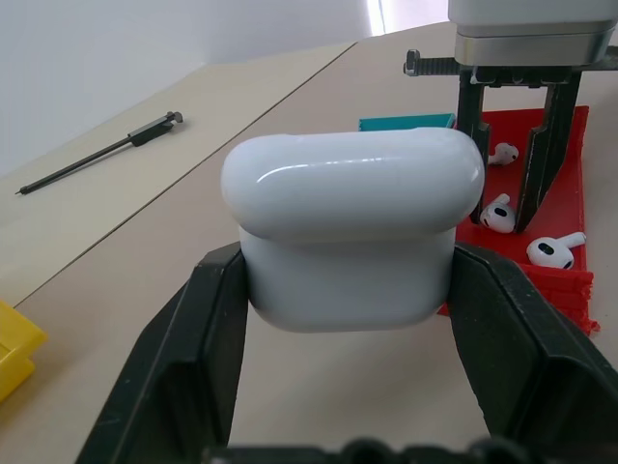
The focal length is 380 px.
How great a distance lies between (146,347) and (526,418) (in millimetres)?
66

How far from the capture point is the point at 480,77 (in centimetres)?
15.2

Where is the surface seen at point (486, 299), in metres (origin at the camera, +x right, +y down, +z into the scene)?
(0.035, 0.012, 0.074)

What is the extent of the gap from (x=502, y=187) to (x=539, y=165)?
0.184 ft

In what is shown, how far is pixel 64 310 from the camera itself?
246mm

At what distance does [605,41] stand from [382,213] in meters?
0.103

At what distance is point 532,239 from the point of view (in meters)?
0.184

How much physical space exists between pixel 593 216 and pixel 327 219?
0.608ft

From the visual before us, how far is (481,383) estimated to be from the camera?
75 mm

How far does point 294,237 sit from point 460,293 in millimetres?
42

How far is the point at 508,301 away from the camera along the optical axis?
0.068 meters

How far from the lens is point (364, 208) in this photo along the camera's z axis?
0.229 ft

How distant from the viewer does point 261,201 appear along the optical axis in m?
0.070

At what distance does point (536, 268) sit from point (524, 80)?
0.074 m

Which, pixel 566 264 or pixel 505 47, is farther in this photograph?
pixel 566 264

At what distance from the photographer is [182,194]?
34.0 cm

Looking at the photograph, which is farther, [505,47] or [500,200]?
[500,200]

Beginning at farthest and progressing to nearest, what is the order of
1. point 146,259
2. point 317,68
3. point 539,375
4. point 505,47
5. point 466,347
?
point 317,68
point 146,259
point 505,47
point 466,347
point 539,375

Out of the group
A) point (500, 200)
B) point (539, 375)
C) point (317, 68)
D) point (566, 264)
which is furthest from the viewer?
point (317, 68)

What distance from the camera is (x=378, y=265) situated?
0.084m

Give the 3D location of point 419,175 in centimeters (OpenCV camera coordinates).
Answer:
(2.0, -1.1, 6.9)

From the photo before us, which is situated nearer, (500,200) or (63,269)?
(500,200)

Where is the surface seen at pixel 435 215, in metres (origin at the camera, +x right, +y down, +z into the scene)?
(0.024, -0.004, 0.070)
